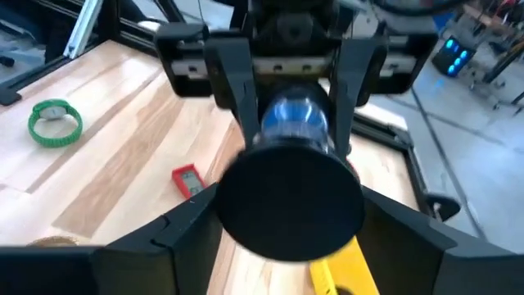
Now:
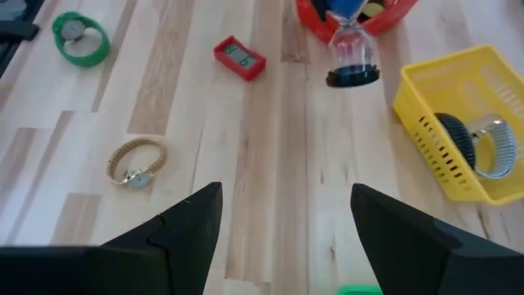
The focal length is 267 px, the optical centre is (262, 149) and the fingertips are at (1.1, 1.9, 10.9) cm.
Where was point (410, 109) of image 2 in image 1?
[322, 280]
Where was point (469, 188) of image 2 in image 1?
out of view
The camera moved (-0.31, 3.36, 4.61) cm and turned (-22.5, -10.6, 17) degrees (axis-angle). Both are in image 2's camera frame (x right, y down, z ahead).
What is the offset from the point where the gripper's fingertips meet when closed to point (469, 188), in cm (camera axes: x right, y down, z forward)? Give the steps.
Same point in image 1: out of view, so can't triangulate
Depth by eye ≈ 23.6 cm
Right of the camera ≈ 18.6 cm
Down from the camera ≈ 3.5 cm
From the fingertips = (right, down, depth) − fingertips = (18.6, 3.5, 23.6) − (1.1, 1.9, 10.9) = (17.5, 1.6, 12.7) cm
Would closing now pinch that exact spot? no
